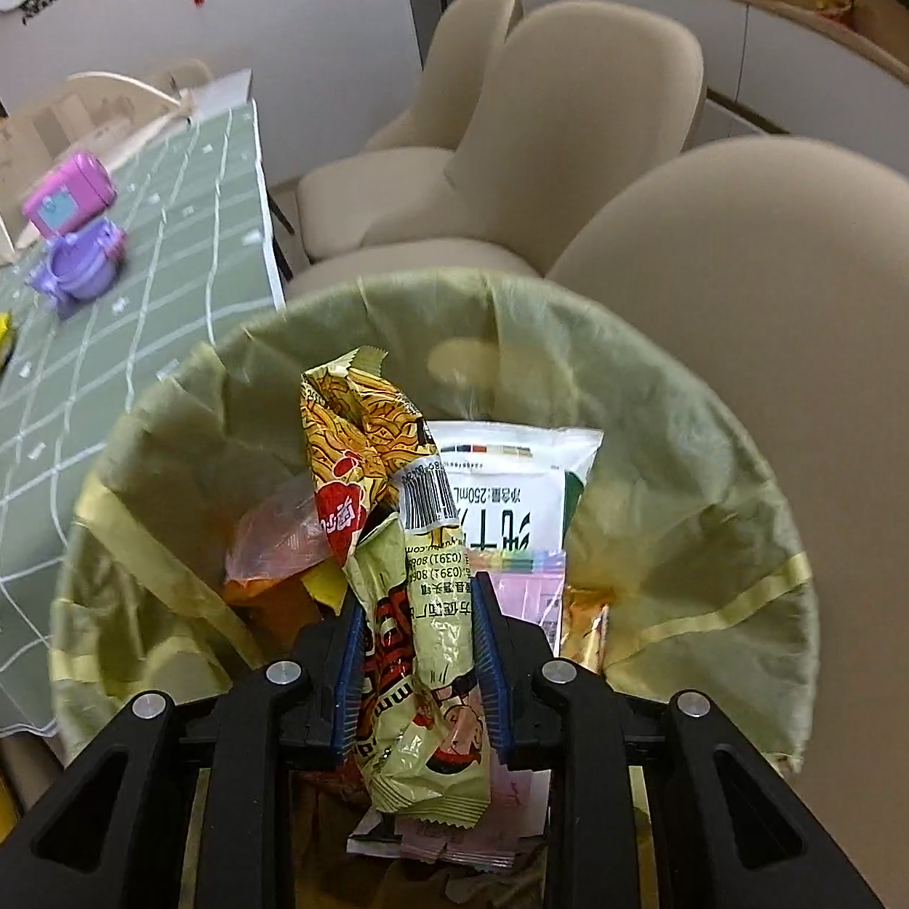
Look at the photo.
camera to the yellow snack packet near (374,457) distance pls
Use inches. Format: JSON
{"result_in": 4.8}
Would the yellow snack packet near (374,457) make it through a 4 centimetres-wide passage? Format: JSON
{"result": true}
